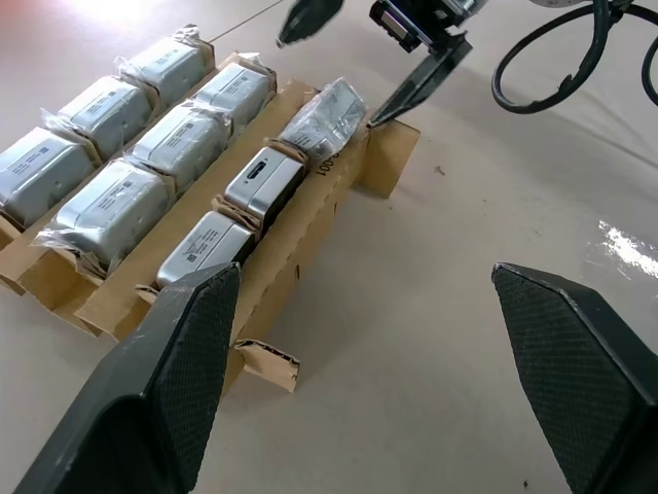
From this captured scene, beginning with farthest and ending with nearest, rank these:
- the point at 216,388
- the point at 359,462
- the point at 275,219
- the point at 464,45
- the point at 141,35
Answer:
the point at 141,35
the point at 464,45
the point at 275,219
the point at 359,462
the point at 216,388

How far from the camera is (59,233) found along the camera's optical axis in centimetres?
15.7

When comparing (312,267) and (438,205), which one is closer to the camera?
(312,267)

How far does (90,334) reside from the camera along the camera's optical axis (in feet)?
0.600

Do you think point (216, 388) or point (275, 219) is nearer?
point (216, 388)

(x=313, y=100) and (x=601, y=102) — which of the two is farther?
(x=601, y=102)

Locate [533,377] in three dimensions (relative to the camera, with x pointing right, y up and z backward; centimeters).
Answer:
(4.3, -2.7, -8.5)

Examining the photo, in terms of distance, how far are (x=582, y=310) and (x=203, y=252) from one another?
13.5 centimetres

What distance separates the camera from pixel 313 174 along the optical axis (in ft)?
0.690

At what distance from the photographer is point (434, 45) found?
0.232 meters

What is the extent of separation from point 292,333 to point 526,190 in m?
0.189

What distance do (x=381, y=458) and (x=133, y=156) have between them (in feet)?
0.546

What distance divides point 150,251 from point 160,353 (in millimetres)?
118

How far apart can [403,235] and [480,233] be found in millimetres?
50

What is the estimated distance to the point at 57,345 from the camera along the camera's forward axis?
180 millimetres

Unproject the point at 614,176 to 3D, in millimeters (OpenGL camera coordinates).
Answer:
(210, 53, -296)

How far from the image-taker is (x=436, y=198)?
10.20 inches

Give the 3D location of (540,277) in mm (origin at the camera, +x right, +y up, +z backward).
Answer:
(44, -6, -84)

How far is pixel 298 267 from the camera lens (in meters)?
0.200

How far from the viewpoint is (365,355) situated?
0.625ft

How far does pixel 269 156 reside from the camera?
200mm

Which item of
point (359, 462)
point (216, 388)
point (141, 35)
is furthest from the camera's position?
point (141, 35)
